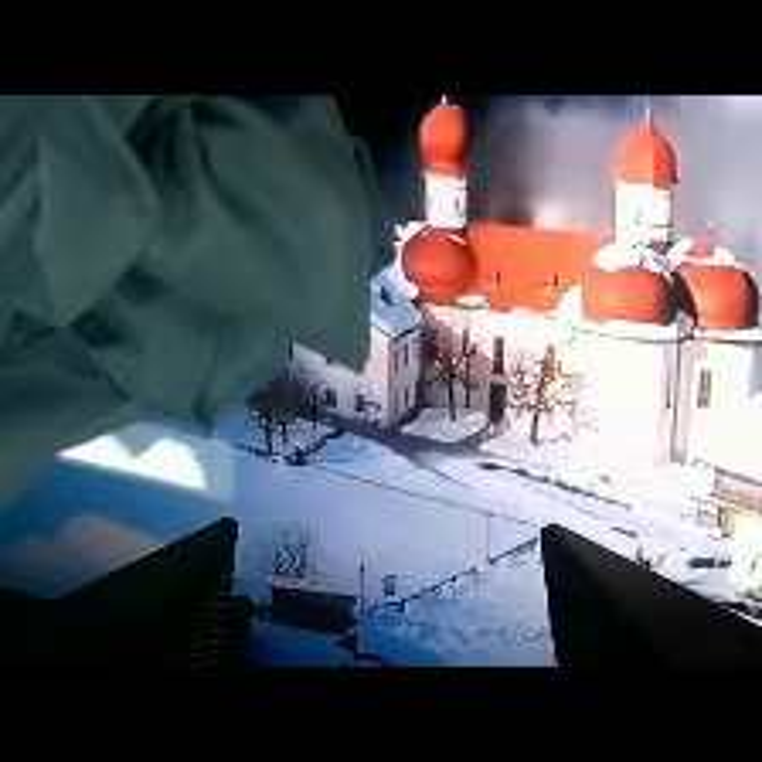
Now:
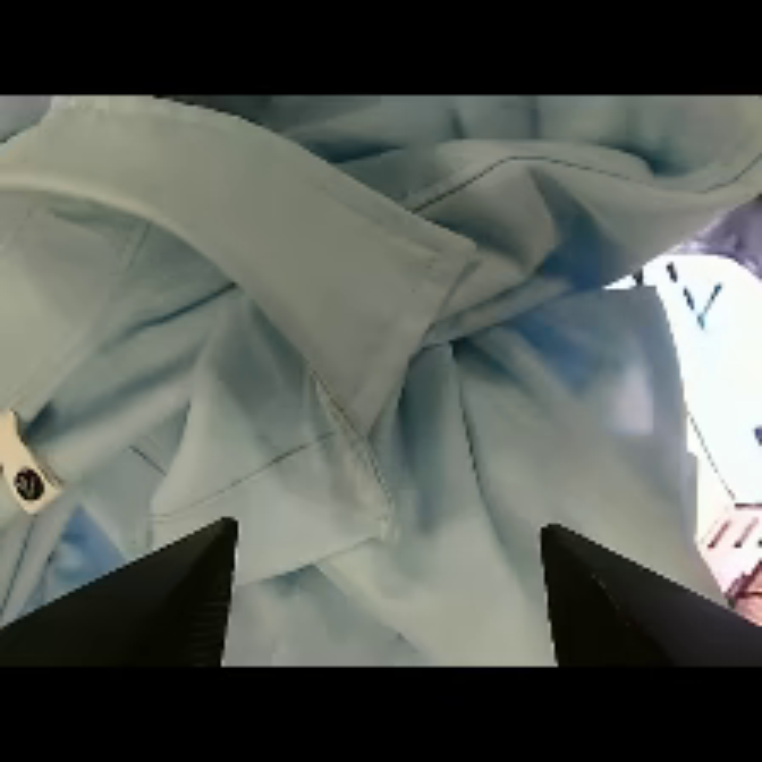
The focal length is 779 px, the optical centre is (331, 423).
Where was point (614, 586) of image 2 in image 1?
on the gripper
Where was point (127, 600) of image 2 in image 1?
on the gripper
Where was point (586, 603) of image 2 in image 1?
on the gripper
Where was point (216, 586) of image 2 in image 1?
on the gripper
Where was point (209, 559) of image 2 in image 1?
on the gripper
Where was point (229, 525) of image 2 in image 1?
on the gripper
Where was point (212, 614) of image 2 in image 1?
on the gripper
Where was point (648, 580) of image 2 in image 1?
on the gripper
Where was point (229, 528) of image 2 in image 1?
on the gripper
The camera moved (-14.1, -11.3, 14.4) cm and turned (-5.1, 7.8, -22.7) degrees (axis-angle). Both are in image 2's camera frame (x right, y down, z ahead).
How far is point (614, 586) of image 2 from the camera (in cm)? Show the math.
Same point in image 1: it moves with the camera, so can't triangulate
Estimated depth ≈ 13.0 cm
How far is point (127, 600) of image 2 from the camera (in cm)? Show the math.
Same point in image 1: it moves with the camera, so can't triangulate
Estimated depth ≈ 12.1 cm
